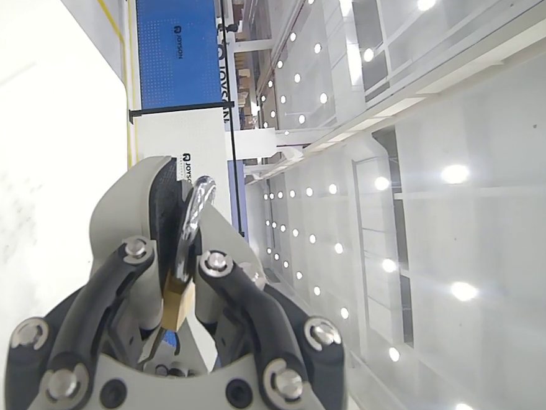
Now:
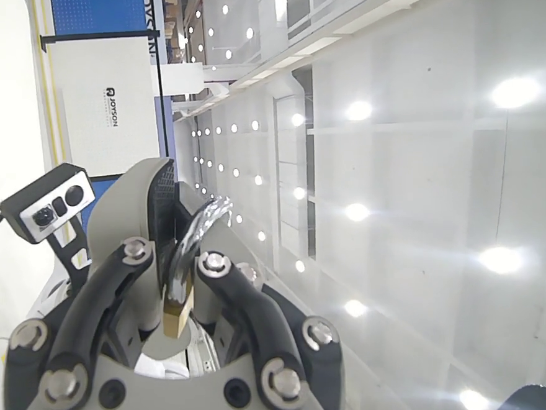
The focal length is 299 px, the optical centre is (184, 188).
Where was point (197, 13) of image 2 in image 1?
[269, 83]
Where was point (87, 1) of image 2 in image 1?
[170, 80]
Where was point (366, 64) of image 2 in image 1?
[458, 123]
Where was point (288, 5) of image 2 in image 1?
[364, 69]
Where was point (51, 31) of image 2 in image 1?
[138, 106]
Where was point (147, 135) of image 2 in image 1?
[219, 198]
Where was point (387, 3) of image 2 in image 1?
[475, 60]
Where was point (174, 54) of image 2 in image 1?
[247, 121]
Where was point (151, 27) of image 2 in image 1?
[226, 98]
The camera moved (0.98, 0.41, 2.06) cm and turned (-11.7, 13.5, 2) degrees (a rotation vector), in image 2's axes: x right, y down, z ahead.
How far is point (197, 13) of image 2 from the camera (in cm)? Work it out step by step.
Match in image 1: (269, 83)
Lens distortion: small
Without the rotation = (269, 83) rotated by (11.7, -13.5, -2) degrees = (196, 12)
Shift in x = 196 − 197 = -1 px, too small to triangulate
Depth ≈ 907.4 cm
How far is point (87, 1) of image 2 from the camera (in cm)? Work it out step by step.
Match in image 1: (170, 80)
Lens distortion: small
Without the rotation = (170, 80) rotated by (11.7, -13.5, -2) degrees = (86, -1)
Shift in y = -1 − 1 = -2 px, too small to triangulate
Depth ≈ 275.7 cm
